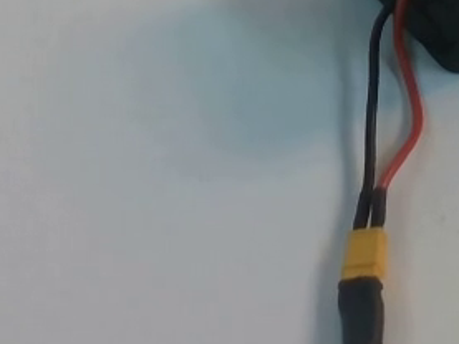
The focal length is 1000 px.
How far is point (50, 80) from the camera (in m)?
0.320
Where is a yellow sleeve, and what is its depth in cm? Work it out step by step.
Pixel: (363, 255)
Edge pixels: (345, 253), (386, 253)
Apparent size = 386 - 345 = 41 px
True size ≈ 1.0 cm
Distance from the camera = focal length · true size / apparent size = 1000 · 1.0 / 41 = 24.4 cm
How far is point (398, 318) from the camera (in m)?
0.246
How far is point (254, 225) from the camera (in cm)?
27.1
